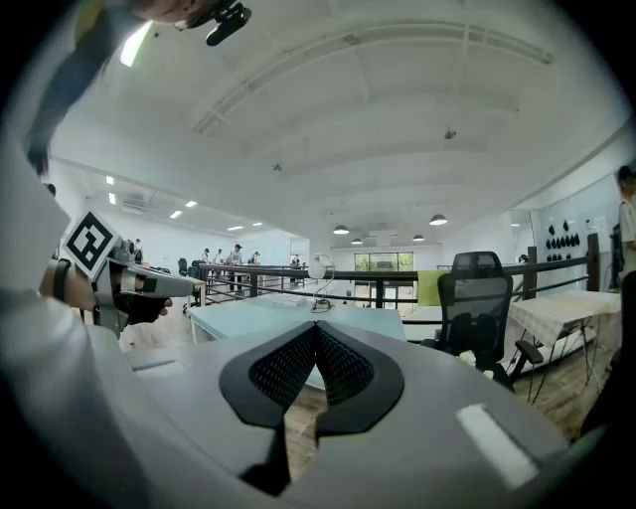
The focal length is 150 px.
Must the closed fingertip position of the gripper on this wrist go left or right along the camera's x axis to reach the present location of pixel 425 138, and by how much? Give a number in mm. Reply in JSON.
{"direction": "right", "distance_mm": 2243}

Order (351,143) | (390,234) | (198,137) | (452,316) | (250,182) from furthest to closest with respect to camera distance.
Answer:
(390,234), (250,182), (351,143), (198,137), (452,316)

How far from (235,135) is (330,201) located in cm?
346.8

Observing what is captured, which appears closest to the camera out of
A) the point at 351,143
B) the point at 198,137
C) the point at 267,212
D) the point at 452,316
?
the point at 452,316

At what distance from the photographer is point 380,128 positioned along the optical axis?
2.326 m

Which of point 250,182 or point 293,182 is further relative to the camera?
point 293,182

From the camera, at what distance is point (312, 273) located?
1.070m

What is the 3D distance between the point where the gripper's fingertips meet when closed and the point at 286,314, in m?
0.873

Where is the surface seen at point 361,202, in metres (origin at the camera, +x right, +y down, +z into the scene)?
(1.459, -1.612, 4.924)

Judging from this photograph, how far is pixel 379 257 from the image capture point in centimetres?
631.1

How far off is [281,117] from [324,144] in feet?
3.512

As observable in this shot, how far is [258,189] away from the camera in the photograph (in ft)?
11.407

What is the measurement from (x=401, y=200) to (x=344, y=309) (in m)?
4.729

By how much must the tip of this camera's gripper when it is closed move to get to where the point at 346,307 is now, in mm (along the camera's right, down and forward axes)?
(211, 383, 953)

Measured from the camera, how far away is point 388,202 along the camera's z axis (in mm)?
4673

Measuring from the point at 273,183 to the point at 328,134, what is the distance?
1.906 meters

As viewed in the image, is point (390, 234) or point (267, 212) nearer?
point (267, 212)

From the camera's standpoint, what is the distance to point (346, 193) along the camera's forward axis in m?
4.558

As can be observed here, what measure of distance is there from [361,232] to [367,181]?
2763mm

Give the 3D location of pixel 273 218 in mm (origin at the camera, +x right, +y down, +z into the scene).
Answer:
(-1321, -905, 4236)

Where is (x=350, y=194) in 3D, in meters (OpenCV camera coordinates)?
(1.009, -1.758, 4.591)

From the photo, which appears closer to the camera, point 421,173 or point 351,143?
point 351,143

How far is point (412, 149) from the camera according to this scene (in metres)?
2.664

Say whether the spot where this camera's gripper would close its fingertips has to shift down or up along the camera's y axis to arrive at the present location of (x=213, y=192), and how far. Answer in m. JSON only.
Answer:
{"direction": "up", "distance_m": 1.236}

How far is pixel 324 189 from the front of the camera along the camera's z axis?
4482mm

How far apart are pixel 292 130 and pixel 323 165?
1256mm

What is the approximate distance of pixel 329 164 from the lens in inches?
136.40
